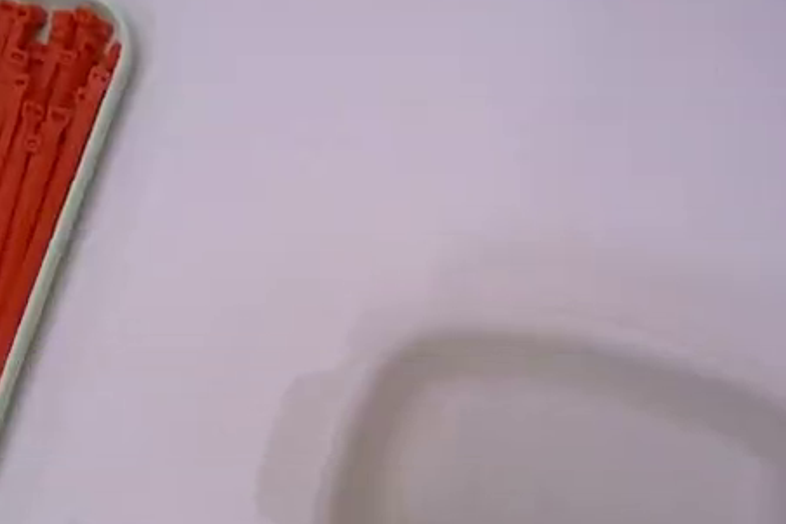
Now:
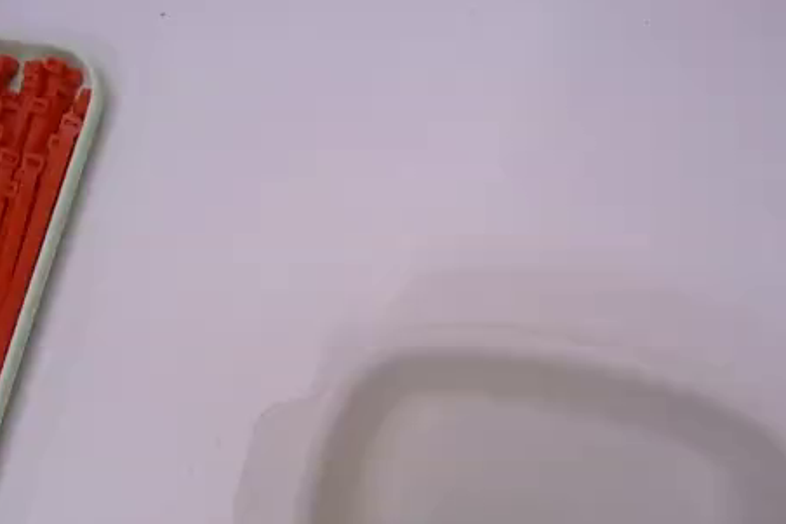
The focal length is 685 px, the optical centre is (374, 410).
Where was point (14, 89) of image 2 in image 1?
[42, 40]
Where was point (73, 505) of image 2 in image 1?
[86, 475]
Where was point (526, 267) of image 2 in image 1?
[569, 250]
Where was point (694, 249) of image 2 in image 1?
[747, 240]
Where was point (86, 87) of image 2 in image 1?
[116, 41]
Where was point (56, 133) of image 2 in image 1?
[83, 86]
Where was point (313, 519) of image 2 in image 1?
[338, 501]
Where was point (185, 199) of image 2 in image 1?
[214, 162]
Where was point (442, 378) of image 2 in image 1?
[478, 361]
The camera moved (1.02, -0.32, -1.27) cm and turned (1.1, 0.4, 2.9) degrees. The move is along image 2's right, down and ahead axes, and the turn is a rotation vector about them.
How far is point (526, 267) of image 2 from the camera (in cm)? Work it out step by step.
Same point in image 1: (569, 250)
Lens distortion: small
Corrected for the turn = (569, 250) rotated by (-1.1, -0.4, -2.9) degrees = (555, 255)
Parallax in x = 555 - 526 = 29 px
Pixels from centre = 555 - 374 = 181 px
Depth = (focal length · move right - pixels from centre · move ahead) / parallax = (685 · 1.02 - 181 · (-1.27)) / 29 = (698.7 - (-229.87)) / 29 = 928.57 / 29 = 32.0 cm
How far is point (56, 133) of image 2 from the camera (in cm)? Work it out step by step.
Same point in image 1: (83, 86)
Lens distortion: small
Corrected for the turn = (83, 86) rotated by (-1.1, -0.4, -2.9) degrees = (64, 116)
Parallax in y = 116 - 133 = -17 px
Pixels from centre = 116 - 410 = -294 px
Depth = (focal length · move down - pixels from centre · move ahead) / parallax = (685 · (-0.32) - (-294) · (-1.27)) / (-17) = (-219.2 - 373.38) / (-17) = -592.58 / (-17) = 34.9 cm
